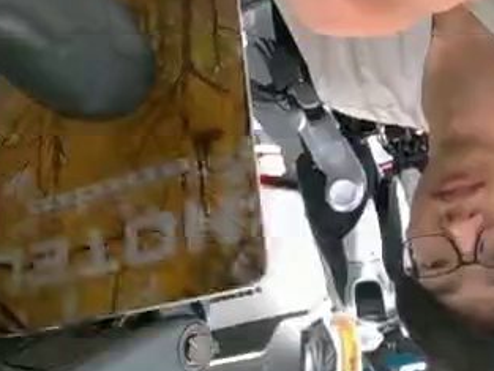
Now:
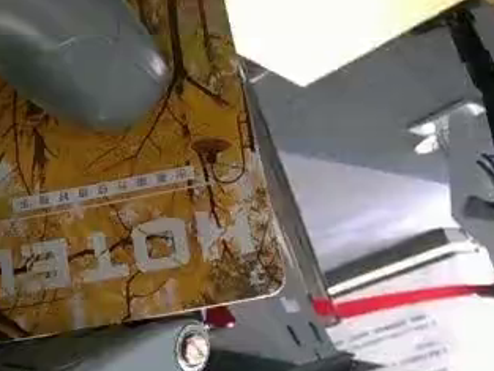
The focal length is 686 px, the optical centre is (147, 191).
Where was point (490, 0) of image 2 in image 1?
out of view
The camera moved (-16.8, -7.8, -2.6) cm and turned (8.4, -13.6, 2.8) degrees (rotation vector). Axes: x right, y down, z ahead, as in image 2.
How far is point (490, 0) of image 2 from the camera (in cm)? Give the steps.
Same point in image 1: out of view, so can't triangulate
Estimated depth ≈ 234.8 cm
